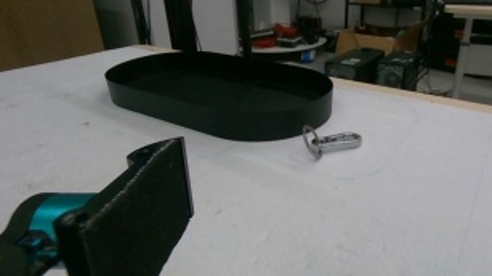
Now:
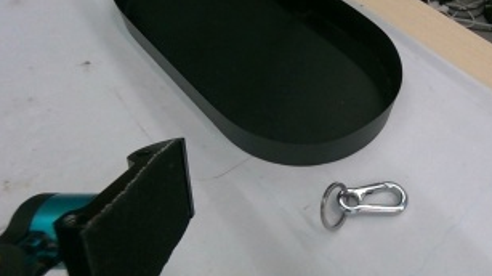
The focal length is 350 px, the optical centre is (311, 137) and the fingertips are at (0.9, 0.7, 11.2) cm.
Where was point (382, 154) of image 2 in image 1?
[335, 126]
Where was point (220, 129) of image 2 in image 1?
[210, 133]
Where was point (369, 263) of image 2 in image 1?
[348, 169]
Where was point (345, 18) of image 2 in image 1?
[283, 74]
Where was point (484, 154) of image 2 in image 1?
[402, 117]
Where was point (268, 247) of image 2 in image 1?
[270, 176]
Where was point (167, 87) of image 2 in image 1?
[160, 124]
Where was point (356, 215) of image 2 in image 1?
[329, 151]
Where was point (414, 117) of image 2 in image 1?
[349, 110]
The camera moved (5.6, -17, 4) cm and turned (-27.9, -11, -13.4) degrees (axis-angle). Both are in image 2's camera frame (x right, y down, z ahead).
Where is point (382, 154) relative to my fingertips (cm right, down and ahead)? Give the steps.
Match in image 1: (335, 126)
Lens distortion: small
Corrected for the turn = (335, 126) rotated by (27.9, 11, 13.4) degrees = (439, -49)
Shift in y = -49 − 154 = -203 px
Pixels from centre = -49 − 137 = -186 px
Depth = (focal length × move down − pixels from centre × move ahead) ÷ shift = (350 × (-17) − (-186) × 4) ÷ (-203) = (-5950 − (-744)) ÷ (-203) = -5206 ÷ (-203) = 25.6 cm
Right of the camera = (x − centre x) × depth ÷ focal length = (382 − 311) × 25.6 ÷ 350 = 5.2 cm
Down from the camera = (y − centre y) × depth ÷ focal length = (154 − 137) × 25.6 ÷ 350 = 1.2 cm
Offset = (right, down, depth) − fingertips = (5.2, 1.2, 25.6) − (0.9, 0.7, 11.2) = (4.3, 0.5, 14.4) cm
Between the fingers? no
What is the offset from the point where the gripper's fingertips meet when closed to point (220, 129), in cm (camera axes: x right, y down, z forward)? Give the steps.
Match in image 1: (210, 133)
Lens distortion: small
Corrected for the turn = (210, 133) rotated by (27.9, 11, 13.4) degrees = (297, -68)
Shift in y = -68 − 129 = -197 px
Pixels from centre = -68 − 137 = -205 px
Depth = (focal length × move down − pixels from centre × move ahead) ÷ shift = (350 × (-17) − (-205) × 4) ÷ (-197) = (-5950 − (-820)) ÷ (-197) = -5130 ÷ (-197) = 26.0 cm
Right of the camera = (x − centre x) × depth ÷ focal length = (220 − 311) × 26.0 ÷ 350 = -6.8 cm
Down from the camera = (y − centre y) × depth ÷ focal length = (129 − 137) × 26.0 ÷ 350 = -0.6 cm
Offset = (right, down, depth) − fingertips = (-6.8, -0.6, 26.0) − (0.9, 0.7, 11.2) = (-7.7, -1.3, 14.8) cm
Between the fingers? no
